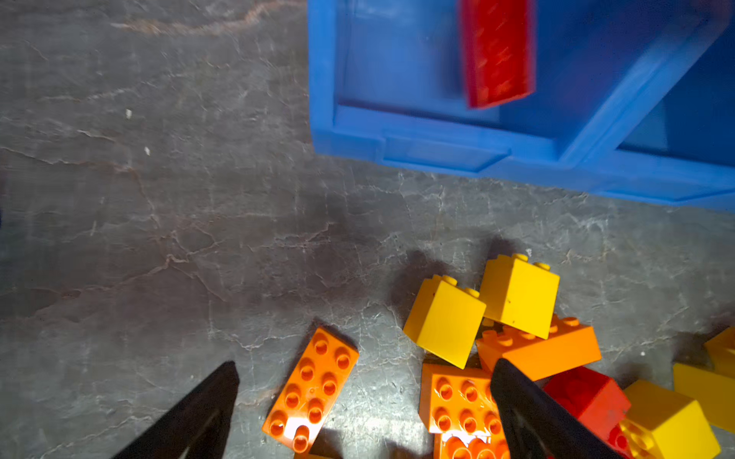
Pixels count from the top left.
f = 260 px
The yellow brick near column 664, row 426 is where the yellow lego near column 519, row 287 has to end up. Which way does it move, left or right? right
If the gripper travels 2.9cm the way it's pointing, do its fingertips pass the point level with the yellow lego near column 519, row 287? Return a boolean. False
To reach the yellow brick near column 664, row 426, which way would the oblong orange lego near column 304, row 402 need to slide across the image, right or left? right
